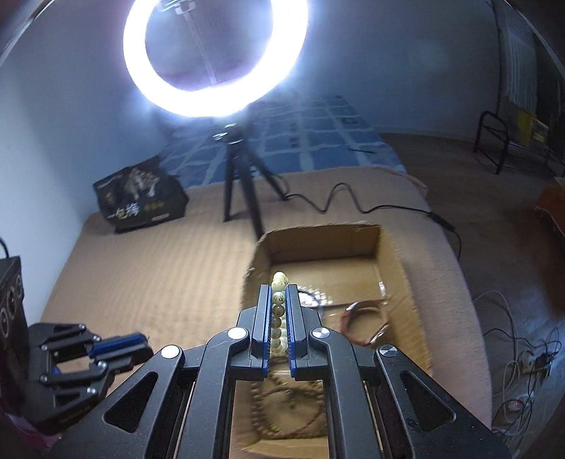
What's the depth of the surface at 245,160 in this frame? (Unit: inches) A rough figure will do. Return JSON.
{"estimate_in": 12}
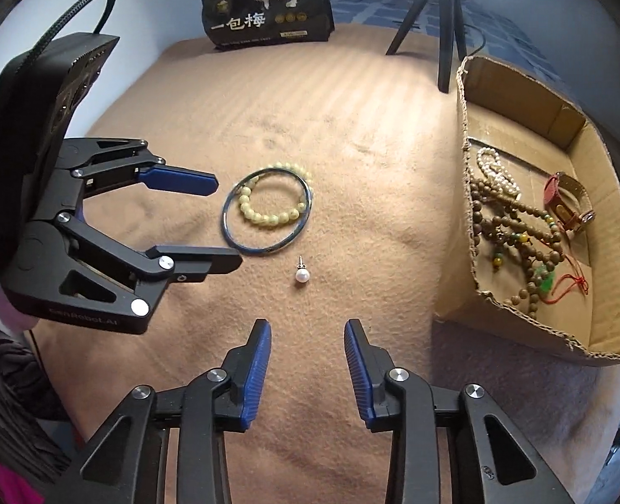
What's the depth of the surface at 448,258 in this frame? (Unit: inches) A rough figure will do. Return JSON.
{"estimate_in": 5}
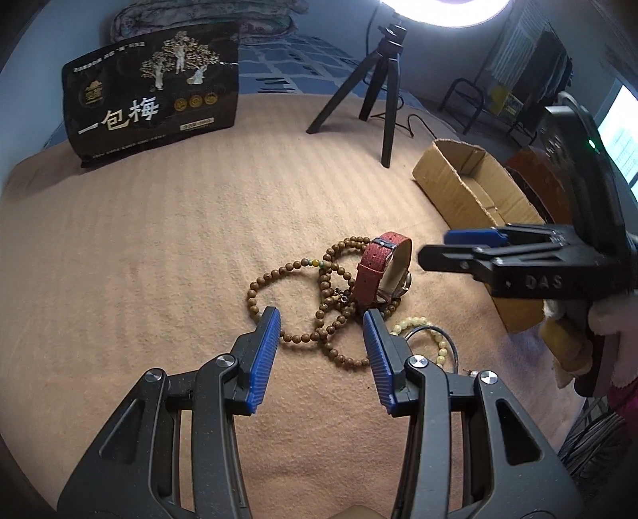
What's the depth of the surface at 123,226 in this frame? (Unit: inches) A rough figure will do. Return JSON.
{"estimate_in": 7}
